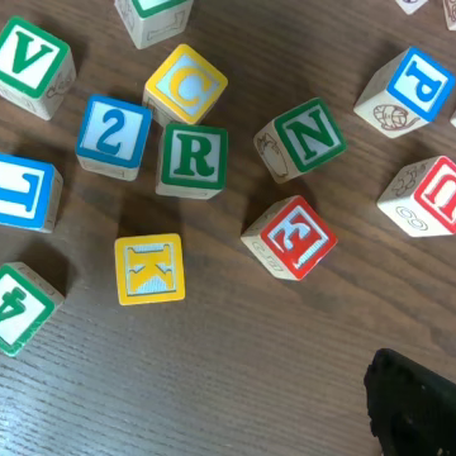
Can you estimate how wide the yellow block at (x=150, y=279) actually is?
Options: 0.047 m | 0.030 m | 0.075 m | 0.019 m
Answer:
0.030 m
